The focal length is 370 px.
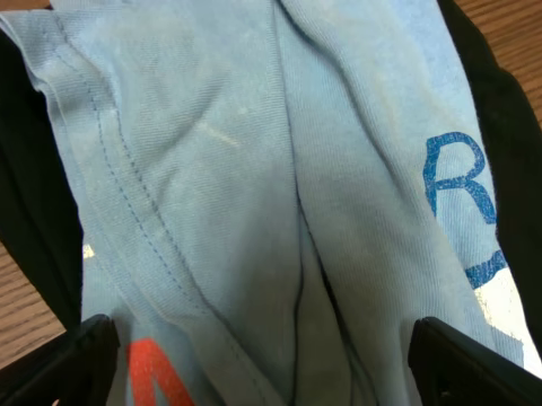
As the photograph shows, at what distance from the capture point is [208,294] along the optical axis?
0.100 m

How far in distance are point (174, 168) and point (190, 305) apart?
39mm

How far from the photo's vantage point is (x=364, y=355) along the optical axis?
103 millimetres

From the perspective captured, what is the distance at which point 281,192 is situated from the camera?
10.9 cm

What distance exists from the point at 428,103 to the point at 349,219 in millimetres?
46

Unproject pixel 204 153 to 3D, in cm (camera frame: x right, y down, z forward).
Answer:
(-2.0, -1.5, 10.9)

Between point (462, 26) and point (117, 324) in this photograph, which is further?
point (462, 26)

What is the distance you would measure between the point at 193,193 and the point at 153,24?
5.7cm

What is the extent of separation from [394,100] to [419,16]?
1.49 inches

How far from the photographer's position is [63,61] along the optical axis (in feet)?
0.341

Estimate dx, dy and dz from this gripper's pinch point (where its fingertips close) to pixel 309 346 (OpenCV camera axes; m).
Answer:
(0.013, 0.006, 0.007)

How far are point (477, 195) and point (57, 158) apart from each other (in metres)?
0.130

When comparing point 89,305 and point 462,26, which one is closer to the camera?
point 89,305

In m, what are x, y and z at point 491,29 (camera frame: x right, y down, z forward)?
(0.106, -0.083, 0.176)

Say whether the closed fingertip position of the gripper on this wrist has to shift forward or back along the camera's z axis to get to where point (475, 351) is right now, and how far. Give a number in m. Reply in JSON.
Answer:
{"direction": "back", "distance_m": 0.022}

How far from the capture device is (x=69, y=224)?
10.5 centimetres

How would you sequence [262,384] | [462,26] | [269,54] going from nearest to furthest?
[262,384] → [269,54] → [462,26]

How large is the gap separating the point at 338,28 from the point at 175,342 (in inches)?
4.16

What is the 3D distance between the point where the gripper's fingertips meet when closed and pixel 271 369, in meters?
0.012

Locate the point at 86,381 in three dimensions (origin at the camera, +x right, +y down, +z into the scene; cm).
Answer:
(-4.1, 3.9, 7.9)

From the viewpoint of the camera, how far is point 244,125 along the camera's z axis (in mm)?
112

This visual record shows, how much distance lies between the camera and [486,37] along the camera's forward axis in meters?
0.174

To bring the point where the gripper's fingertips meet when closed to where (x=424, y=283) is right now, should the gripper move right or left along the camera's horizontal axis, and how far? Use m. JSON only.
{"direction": "right", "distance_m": 0.045}

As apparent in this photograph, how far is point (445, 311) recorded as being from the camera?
0.102 m

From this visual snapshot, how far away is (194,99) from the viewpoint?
11.2 cm

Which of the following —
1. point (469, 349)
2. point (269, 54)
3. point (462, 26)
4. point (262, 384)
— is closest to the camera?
point (469, 349)
